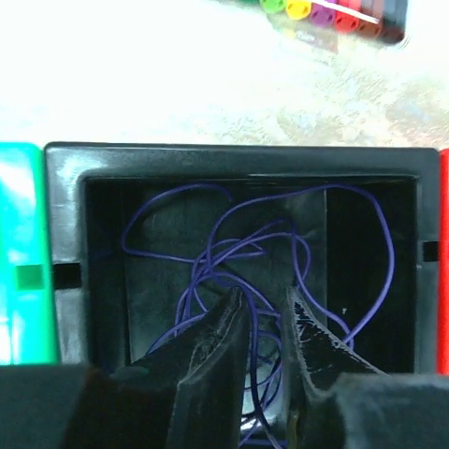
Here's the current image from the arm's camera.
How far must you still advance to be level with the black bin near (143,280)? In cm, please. roughly 2.5 cm
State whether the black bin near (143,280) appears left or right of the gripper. left
